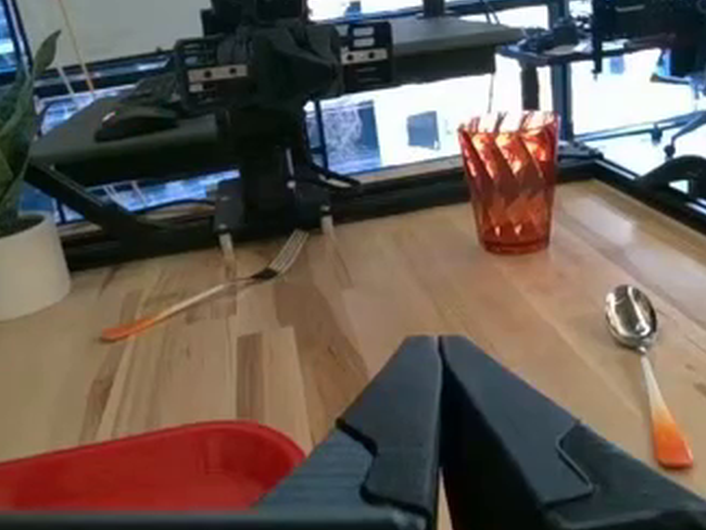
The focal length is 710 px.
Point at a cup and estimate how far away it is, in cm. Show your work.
Pixel: (505, 140)
Endpoints: (505, 116), (520, 252)
Size in pixels = sqrt((520 - 505)^2 + (252 - 116)^2) = 137 px
Actual size ≈ 12.3 cm
Distance = focal length * actual size / size in pixels = 710 * 12.3 / 137 = 63.7 cm
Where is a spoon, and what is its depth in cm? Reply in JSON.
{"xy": [631, 313], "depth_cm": 48.0}
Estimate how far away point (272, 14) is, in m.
0.57
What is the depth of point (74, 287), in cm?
67.8
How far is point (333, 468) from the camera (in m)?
0.07
